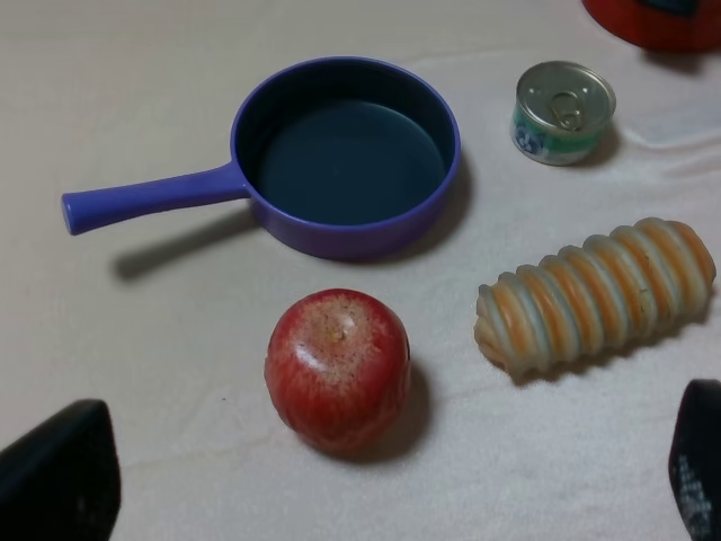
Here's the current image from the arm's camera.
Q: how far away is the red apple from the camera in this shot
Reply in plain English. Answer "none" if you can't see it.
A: Close to 31.5 centimetres.
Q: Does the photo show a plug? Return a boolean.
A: false
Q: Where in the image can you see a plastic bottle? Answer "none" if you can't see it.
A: none
